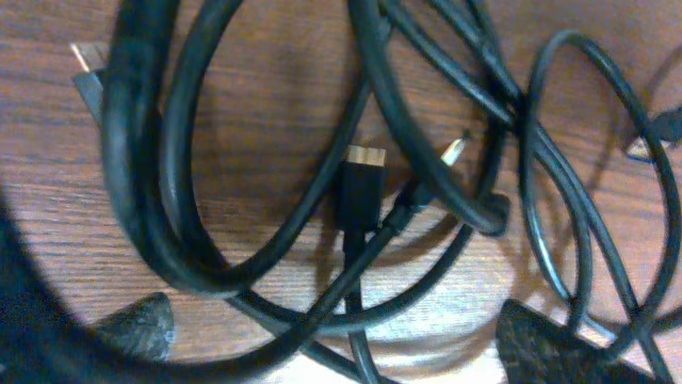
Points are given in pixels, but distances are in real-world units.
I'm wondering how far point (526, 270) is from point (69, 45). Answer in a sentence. Going straight from point (69, 45) to point (526, 270) covers 18.4 centimetres.
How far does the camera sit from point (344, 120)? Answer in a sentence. Point (344, 120) lies at roughly 11.5 centimetres from the camera.
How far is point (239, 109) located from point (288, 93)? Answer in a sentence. From point (239, 109) to point (288, 93) it is 1.6 centimetres.
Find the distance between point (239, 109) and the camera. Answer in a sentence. Measured from the camera, point (239, 109) is 10.5 centimetres away.
